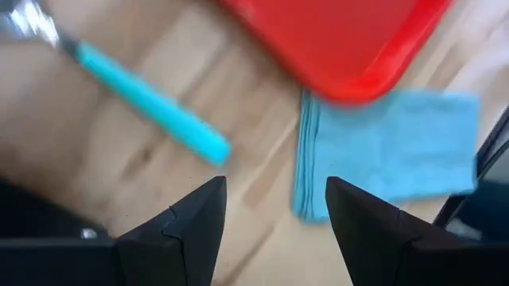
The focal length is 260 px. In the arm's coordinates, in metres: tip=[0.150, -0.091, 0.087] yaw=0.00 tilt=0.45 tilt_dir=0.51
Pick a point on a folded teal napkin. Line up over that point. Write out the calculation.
Folded teal napkin: pixel (390, 150)
Spot straight below the gripper: (223, 156)
Gap right in the picture ~ 0.182 m
Gap up in the picture ~ -0.008 m (measured in the arm's xy plane; from this camera angle, the point appears above the landing spot)
Picture right, in the arm's axes = (cos(yaw), sin(yaw)) = (cos(0.00), sin(0.00)) = (1.000, 0.000)
Picture up, in the arm's axes = (-sin(yaw), cos(yaw)) = (0.000, 1.000)
Move = gap right * picture right + gap up * picture up = 0.182 * (1.000, 0.000) + (-0.008) * (0.000, 1.000) = (0.182, -0.008) m
Target = tip + move = (0.150, -0.091) + (0.182, -0.008) = (0.332, -0.099) m
Distance to move = sqrt(0.182**2 + (-0.008)**2) = 0.182 m
Lined up before moving (within 0.02 m)? 0.182 >= 0.02, so no
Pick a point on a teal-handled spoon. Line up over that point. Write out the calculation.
Teal-handled spoon: pixel (152, 103)
Spot straight below the gripper: (223, 156)
Gap right in the picture ~ -0.047 m
Gap up in the picture ~ 0.039 m
Picture right, in the arm's axes = (cos(yaw), sin(yaw)) = (cos(0.00), sin(0.00)) = (1.000, 0.000)
Picture up, in the arm's axes = (-sin(yaw), cos(yaw)) = (0.000, 1.000)
Move = gap right * picture right + gap up * picture up = -0.047 * (1.000, 0.000) + 0.039 * (0.000, 1.000) = (-0.047, 0.039) m
Target = tip + move = (0.150, -0.091) + (-0.047, 0.039) = (0.103, -0.052) m
Distance to move = sqrt((-0.047)**2 + 0.039**2) = 0.061 m
Lined up before moving (within 0.02 m)? 0.061 >= 0.02, so no
